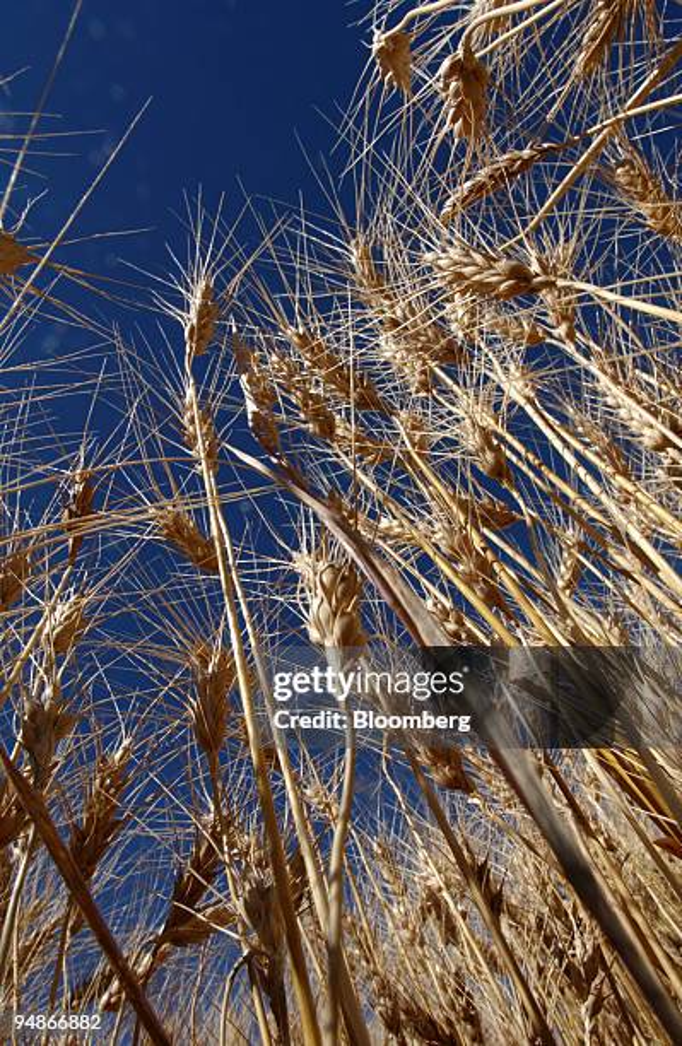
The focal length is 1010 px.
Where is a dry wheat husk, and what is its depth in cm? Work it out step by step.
Position in the image: (464, 94)
Edge pixels: (460, 52), (472, 141)
Apparent size = sqrt((472 - 460)^2 + (141 - 52)^2) = 90 px
Physical size: about 5.0 cm
Distance = focal length * physical size / apparent size = 1010 * 5.0 / 90 = 56.1 cm
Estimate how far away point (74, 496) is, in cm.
66.6
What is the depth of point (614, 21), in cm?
56.3
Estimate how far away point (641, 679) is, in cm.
53.3
